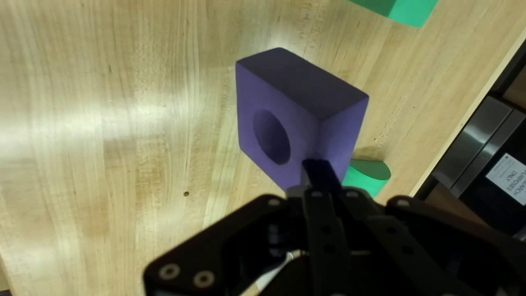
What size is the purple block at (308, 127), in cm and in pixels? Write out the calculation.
True size ≈ 8.4 cm
Endpoints: (237, 103), (355, 143)
Size in the image = √((355 − 237)² + (143 − 103)²) = 125 px
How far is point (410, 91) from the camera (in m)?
0.37
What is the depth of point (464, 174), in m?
2.32
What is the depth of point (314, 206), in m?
0.11
